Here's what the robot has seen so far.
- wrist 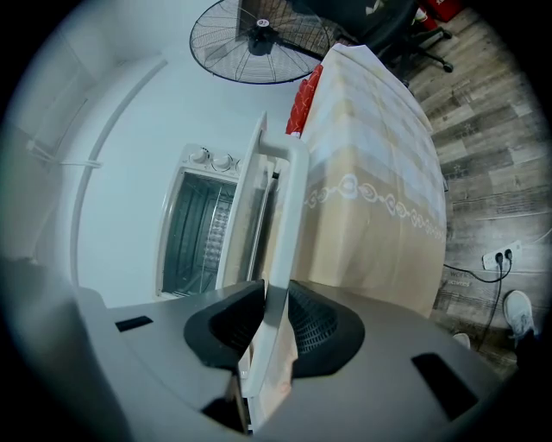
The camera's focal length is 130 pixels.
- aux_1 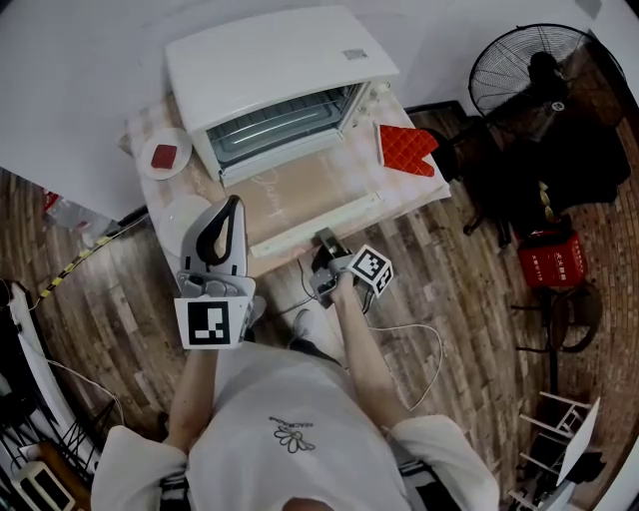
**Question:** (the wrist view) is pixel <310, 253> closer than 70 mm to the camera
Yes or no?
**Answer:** No

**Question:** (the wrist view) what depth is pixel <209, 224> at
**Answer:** Around 487 mm.

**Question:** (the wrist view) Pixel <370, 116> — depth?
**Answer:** Close to 101 mm.

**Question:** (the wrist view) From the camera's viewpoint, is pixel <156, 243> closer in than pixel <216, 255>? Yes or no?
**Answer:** Yes

